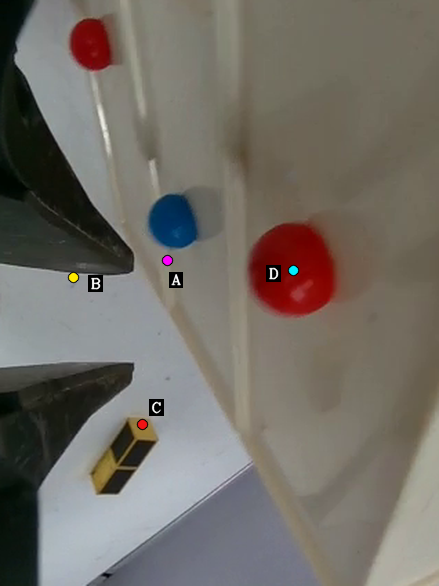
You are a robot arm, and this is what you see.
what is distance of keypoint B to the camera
roughly 0.333 m

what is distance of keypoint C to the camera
roughly 0.440 m

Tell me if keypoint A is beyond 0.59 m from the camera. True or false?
false

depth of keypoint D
roughly 0.109 m

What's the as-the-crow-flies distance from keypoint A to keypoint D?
roughly 0.142 m

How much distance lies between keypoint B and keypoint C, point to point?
roughly 0.162 m

